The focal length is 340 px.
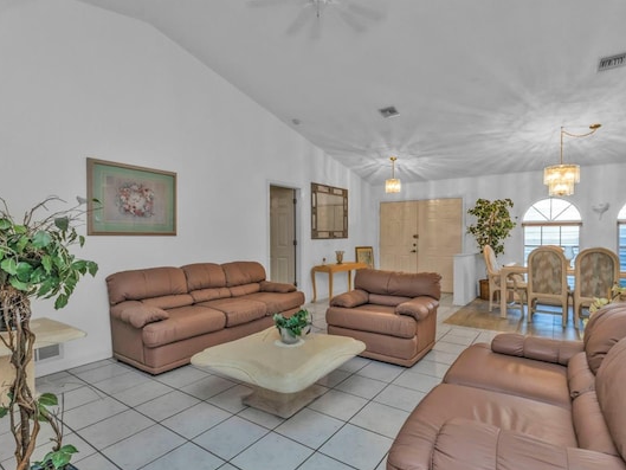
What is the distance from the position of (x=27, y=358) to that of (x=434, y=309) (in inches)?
130

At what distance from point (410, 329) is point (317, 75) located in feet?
10.3

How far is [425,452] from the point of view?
1.18 meters

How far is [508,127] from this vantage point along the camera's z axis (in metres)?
4.63

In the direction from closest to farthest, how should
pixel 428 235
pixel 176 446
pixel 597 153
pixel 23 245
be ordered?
pixel 23 245
pixel 176 446
pixel 597 153
pixel 428 235

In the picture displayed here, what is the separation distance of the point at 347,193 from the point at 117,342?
4972 mm

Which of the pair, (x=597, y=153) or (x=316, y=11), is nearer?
(x=316, y=11)

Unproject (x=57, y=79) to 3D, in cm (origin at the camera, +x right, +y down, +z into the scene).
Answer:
(-239, -145, 332)

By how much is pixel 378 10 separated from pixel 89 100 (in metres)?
2.93

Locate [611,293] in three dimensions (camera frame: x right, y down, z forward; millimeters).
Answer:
(3316, 645, 3678)

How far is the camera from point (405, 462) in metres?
1.14

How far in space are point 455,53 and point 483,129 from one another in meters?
1.73

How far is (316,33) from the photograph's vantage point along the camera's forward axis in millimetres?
3559

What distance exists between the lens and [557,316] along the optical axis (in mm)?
4924

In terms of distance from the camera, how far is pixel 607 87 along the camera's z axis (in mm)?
3468

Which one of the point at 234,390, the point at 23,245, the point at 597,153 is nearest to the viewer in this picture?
the point at 23,245

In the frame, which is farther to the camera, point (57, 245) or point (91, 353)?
point (91, 353)

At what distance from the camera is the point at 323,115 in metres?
5.17

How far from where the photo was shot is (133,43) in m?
3.87

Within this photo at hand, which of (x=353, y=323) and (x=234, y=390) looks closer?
(x=234, y=390)

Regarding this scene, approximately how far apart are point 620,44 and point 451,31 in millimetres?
1410

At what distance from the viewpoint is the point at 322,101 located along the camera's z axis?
4.80 metres

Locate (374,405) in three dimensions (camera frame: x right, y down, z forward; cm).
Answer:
(46, 126, 248)
